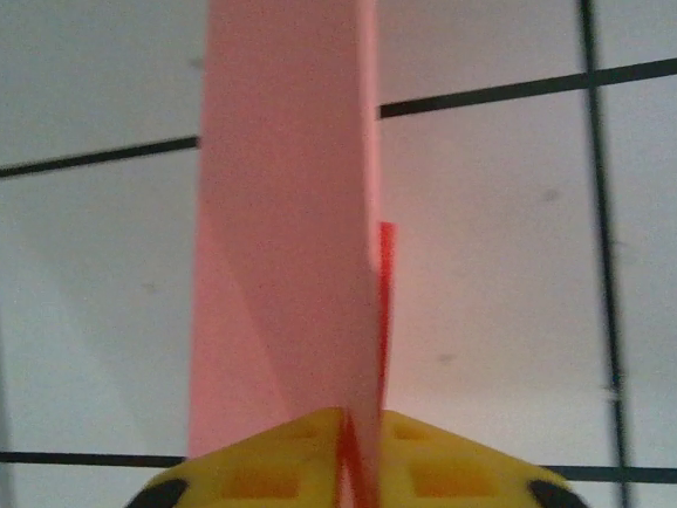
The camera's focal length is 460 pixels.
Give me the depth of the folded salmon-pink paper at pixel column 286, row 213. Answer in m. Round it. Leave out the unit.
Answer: 0.14
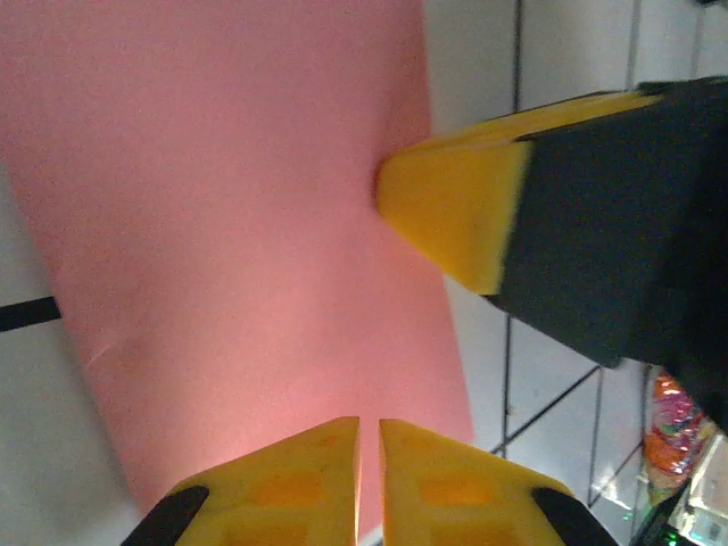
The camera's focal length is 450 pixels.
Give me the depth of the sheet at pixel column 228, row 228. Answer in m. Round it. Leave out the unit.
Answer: 0.09
